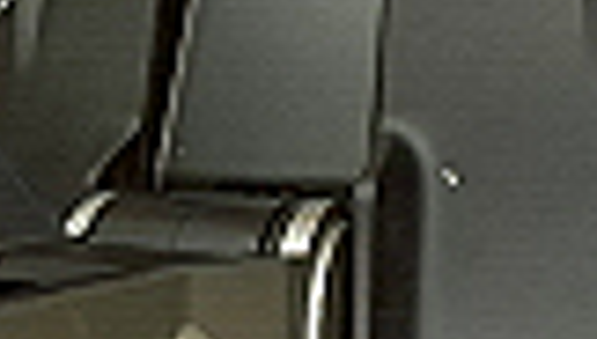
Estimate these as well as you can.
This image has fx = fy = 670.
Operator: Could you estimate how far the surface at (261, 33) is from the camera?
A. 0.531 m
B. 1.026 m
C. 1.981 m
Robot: A
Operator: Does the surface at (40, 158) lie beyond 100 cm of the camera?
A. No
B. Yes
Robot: A
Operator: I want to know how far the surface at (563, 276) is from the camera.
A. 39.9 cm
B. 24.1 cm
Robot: A
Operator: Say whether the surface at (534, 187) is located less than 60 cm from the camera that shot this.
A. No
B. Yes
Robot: B
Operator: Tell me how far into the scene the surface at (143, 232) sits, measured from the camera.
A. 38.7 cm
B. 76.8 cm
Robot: A
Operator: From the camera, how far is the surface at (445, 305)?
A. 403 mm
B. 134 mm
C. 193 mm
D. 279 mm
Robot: A
